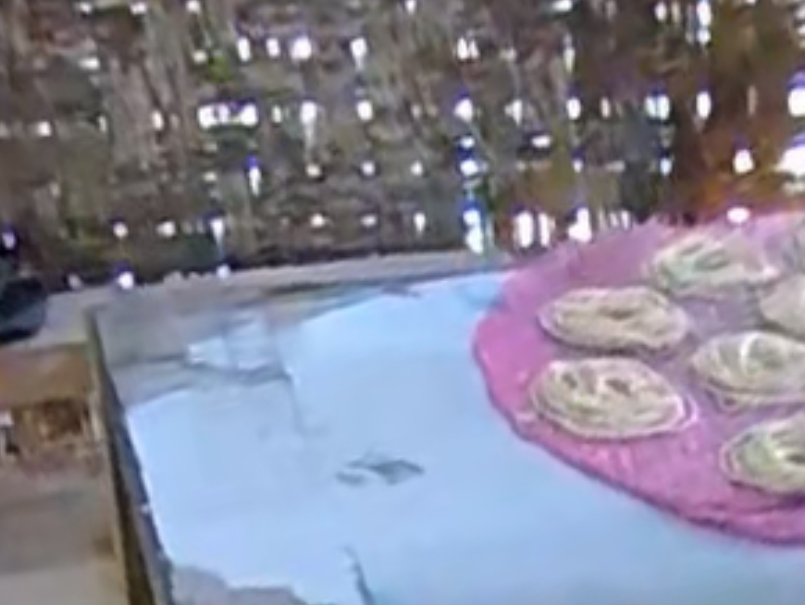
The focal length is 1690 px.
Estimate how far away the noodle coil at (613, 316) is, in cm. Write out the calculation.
Edge pixels: (537, 320), (689, 321)
Physical span ≈ 7.9 cm
Span in the image = √((689 - 537)² + (321 - 320)²) = 152 px
Distance = focal length × physical span / span in the image = 1690 × 7.9 / 152 = 87.8 cm
